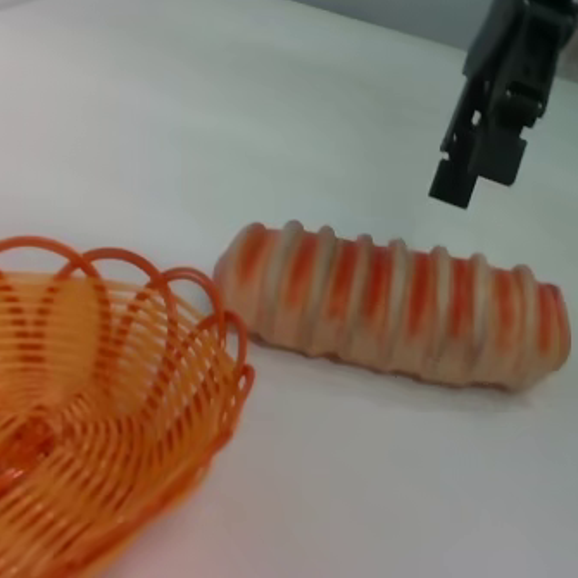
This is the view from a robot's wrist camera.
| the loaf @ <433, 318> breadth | 5 cm |
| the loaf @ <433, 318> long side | 15 cm |
